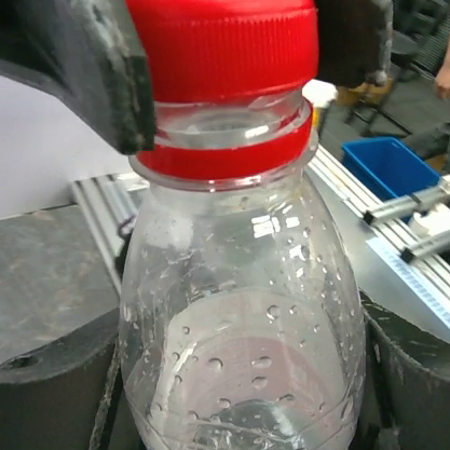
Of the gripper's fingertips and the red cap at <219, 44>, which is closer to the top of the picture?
the red cap at <219, 44>
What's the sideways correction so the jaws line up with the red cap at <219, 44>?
left 0.4 cm
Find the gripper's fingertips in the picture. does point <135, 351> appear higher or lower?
lower
